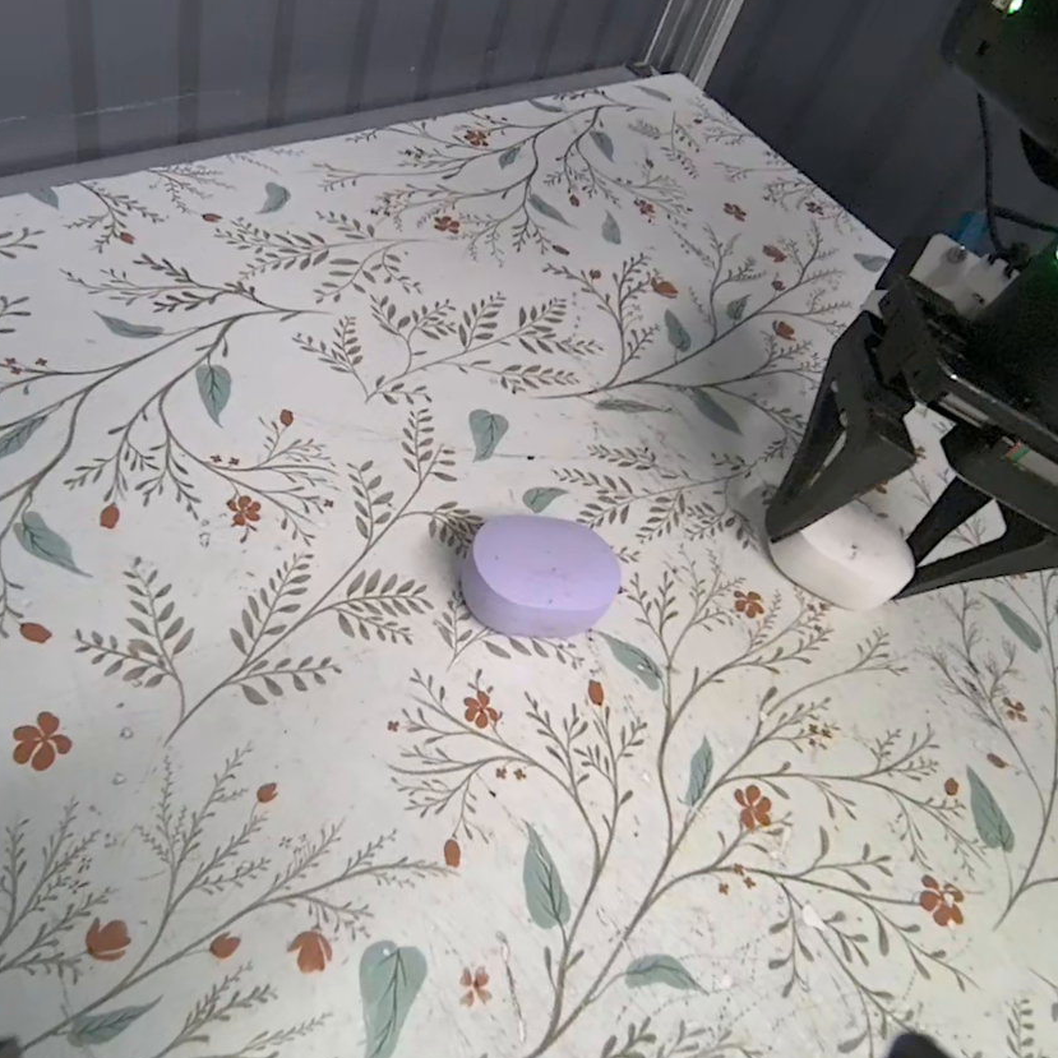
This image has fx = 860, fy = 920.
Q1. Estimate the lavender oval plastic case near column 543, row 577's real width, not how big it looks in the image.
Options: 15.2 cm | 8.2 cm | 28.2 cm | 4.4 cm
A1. 4.4 cm

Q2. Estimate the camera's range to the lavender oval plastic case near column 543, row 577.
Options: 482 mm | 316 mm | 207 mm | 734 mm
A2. 316 mm

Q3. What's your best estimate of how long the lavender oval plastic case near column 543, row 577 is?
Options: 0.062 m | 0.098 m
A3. 0.062 m

